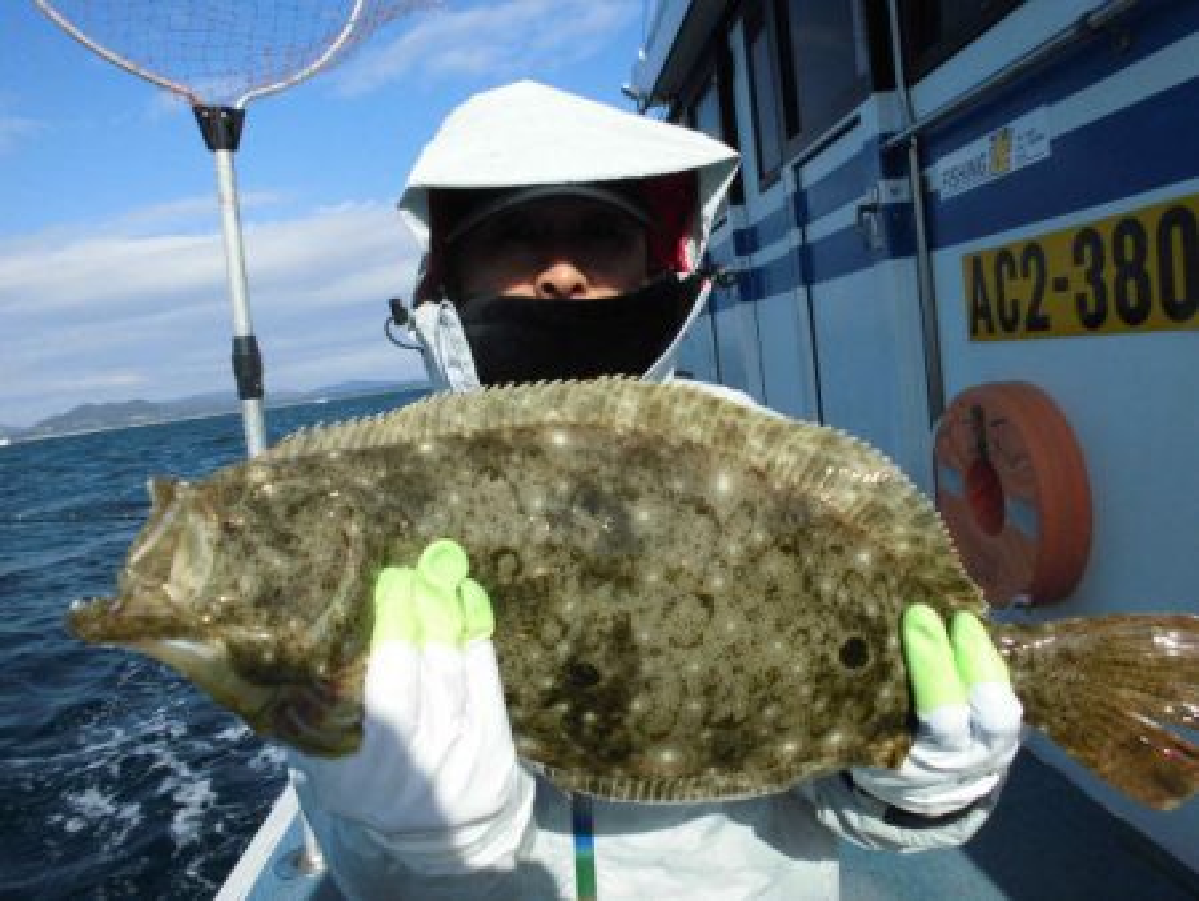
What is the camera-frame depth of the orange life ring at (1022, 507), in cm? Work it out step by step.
Edges: (1011, 380), (1011, 607)
True size across the line of sight ≈ 26.8 cm
Apparent size = 607 − 380 = 227 px
Focal length ≈ 1010 px
Depth = focal length × true size / apparent size = 1010 × 26.8 / 227 = 119.2 cm
